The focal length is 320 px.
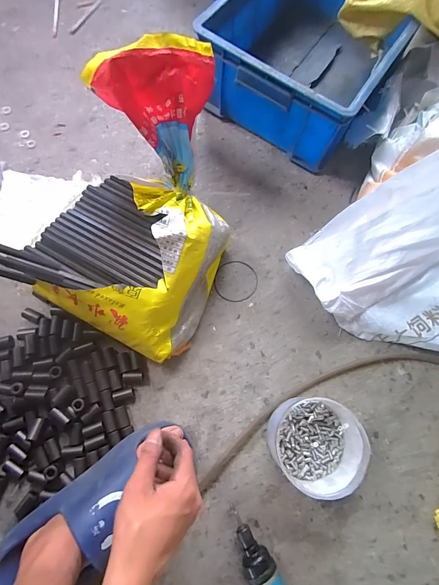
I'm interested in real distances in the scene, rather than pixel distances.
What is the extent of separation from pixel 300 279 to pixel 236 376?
7.85 inches

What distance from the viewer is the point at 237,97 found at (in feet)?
1.874

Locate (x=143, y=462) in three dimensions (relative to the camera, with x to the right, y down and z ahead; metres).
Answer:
(-0.080, 0.180, 0.337)

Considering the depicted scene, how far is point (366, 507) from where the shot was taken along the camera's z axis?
0.460 meters

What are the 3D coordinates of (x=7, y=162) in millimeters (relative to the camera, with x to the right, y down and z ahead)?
(-400, -246, 603)

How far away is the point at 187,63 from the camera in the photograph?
0.399m

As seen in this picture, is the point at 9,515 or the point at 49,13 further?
the point at 49,13

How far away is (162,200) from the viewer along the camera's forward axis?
48.5 cm

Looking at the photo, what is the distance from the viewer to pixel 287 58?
0.699 metres

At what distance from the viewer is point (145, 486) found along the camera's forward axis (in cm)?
32.3

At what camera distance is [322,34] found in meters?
0.708

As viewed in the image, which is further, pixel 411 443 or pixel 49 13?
pixel 49 13

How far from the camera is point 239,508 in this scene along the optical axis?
45.2 centimetres

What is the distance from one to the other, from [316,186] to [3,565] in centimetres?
73.6

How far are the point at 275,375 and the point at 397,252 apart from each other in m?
0.260

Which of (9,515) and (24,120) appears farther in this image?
(24,120)

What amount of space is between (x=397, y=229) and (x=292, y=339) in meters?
0.226

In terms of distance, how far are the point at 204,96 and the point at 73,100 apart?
34.2 cm

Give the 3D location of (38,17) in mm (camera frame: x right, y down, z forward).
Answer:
(-397, -605, 701)

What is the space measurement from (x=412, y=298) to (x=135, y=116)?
0.486 metres

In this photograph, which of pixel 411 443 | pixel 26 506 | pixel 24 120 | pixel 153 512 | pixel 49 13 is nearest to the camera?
pixel 153 512

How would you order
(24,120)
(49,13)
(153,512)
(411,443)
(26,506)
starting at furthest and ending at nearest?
1. (49,13)
2. (24,120)
3. (411,443)
4. (26,506)
5. (153,512)

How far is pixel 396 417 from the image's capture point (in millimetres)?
496
